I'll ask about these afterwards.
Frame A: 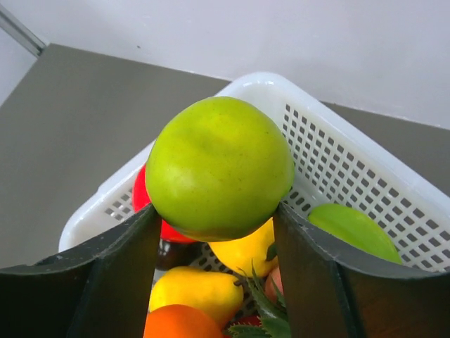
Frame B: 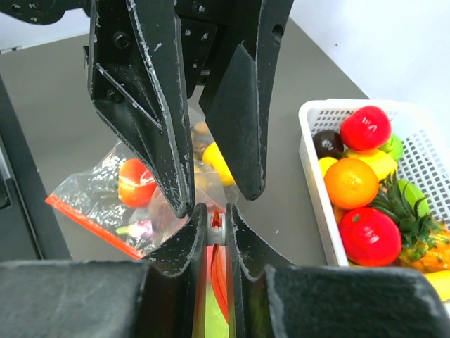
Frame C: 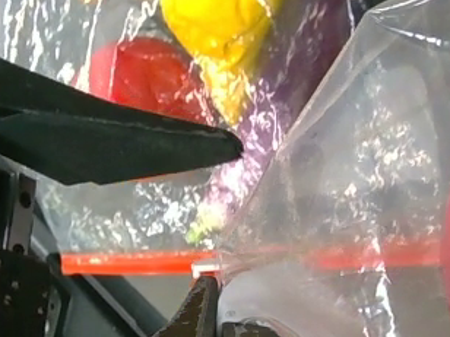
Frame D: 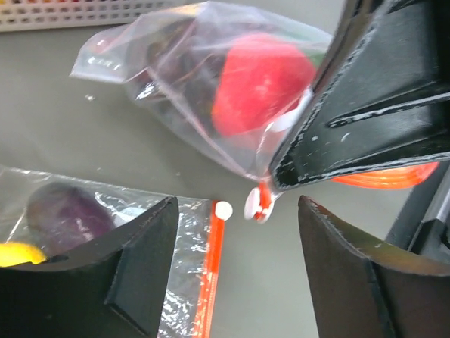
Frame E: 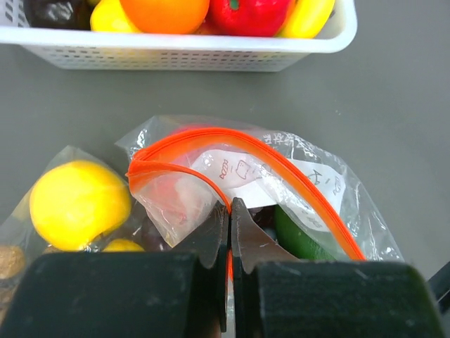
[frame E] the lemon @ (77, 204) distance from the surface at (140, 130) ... 0.114 m.
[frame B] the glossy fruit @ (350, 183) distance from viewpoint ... 0.388 m.
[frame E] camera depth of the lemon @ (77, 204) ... 0.219 m.
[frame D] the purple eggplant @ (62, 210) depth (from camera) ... 0.195 m.
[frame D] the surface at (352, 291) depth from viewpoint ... 0.078 m.
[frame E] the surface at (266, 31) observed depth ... 0.249 m.
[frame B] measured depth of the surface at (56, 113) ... 0.512 m.
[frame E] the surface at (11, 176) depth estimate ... 0.278 m.
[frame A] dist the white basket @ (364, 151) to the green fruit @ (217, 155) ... 0.144 m.
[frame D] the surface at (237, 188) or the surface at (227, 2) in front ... The surface at (237, 188).
